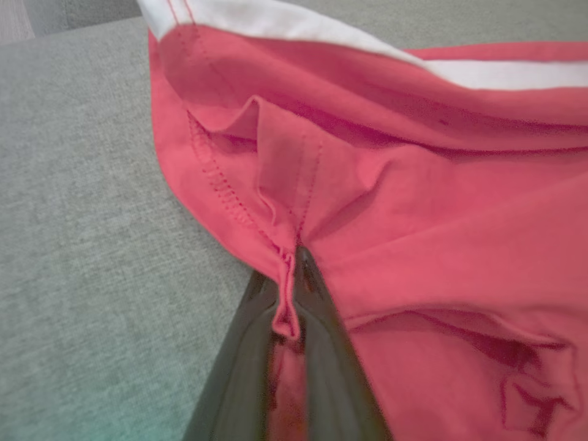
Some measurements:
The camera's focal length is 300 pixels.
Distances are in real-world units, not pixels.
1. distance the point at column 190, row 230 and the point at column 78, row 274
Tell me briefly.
Estimated: 3.6 cm.
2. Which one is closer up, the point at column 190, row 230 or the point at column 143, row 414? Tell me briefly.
The point at column 143, row 414.
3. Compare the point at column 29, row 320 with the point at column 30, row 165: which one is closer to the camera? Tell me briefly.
Closer: the point at column 29, row 320
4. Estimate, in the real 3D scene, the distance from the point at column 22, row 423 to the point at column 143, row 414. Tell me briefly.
Roughly 3.1 cm.
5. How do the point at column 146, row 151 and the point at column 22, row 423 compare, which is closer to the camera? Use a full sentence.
It looks like the point at column 22, row 423 is nearer.
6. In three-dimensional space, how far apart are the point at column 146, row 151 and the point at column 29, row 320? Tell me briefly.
They're about 6.6 cm apart.
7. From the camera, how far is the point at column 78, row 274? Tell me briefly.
It's 8.8 cm away.
